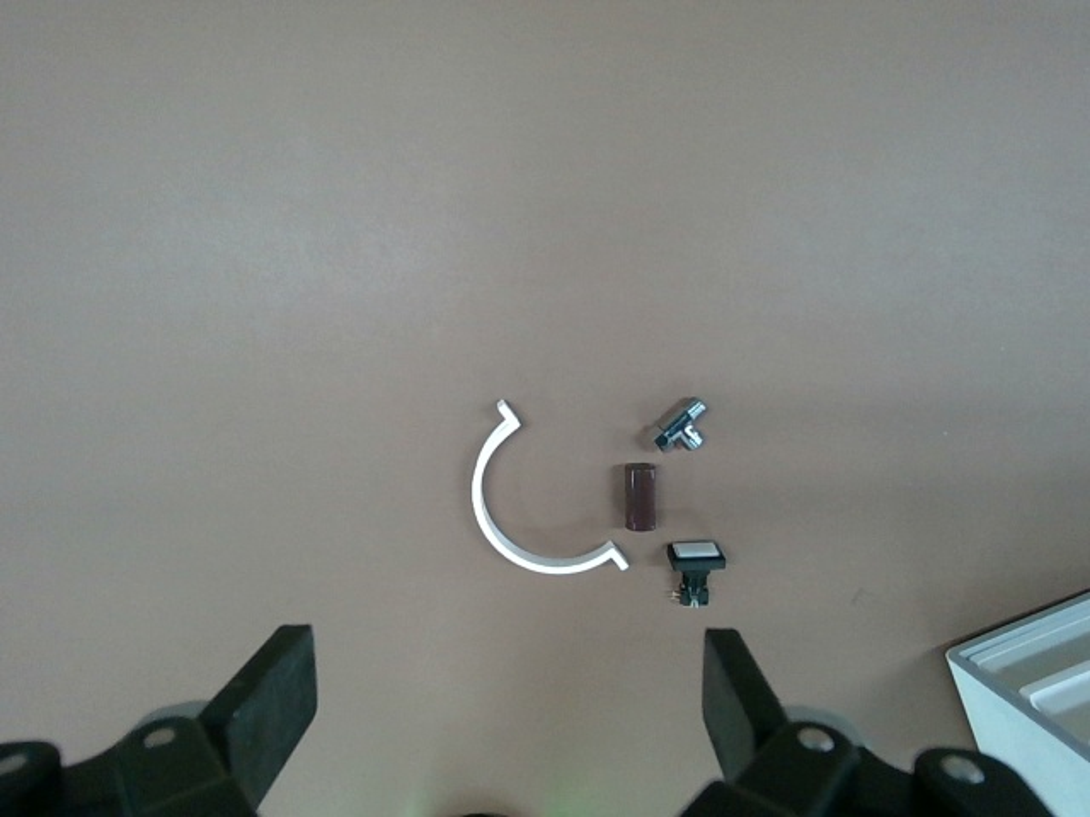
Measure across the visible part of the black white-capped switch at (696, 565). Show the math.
Real size ≈ 6.7 cm
Edges: (696, 540), (696, 606)
Apparent size = 606 − 540 = 66 px
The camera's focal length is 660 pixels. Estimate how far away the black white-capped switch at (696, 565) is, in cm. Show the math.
Distance from the camera = focal length × real size / apparent size = 660 × 6.7 / 66 = 67.0 cm
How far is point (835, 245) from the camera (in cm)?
61.5
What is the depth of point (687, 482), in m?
0.645
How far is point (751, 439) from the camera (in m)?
0.641
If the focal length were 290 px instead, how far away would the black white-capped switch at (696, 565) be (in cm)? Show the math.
Distance from the camera = focal length × real size / apparent size = 290 × 6.7 / 66 = 29.4 cm
